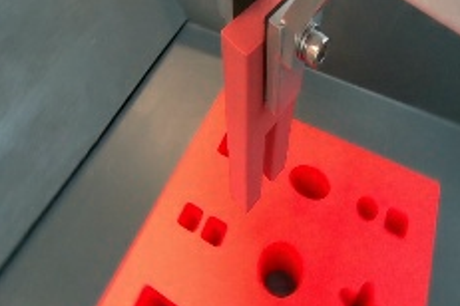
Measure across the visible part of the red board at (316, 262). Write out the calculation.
Physical span ≈ 24.2 cm
Edges: (134, 242), (429, 275)
Span in pixels = √((429 − 134)² + (275 − 242)²) = 297 px
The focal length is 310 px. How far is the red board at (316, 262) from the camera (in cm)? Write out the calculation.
Distance from the camera = focal length × physical span / span in pixels = 310 × 24.2 / 297 = 25.3 cm
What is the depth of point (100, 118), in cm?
38.7
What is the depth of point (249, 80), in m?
0.12
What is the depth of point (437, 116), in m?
0.38
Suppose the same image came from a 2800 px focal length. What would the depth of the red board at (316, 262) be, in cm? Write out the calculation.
Distance from the camera = focal length × physical span / span in pixels = 2800 × 24.2 / 297 = 228.1 cm
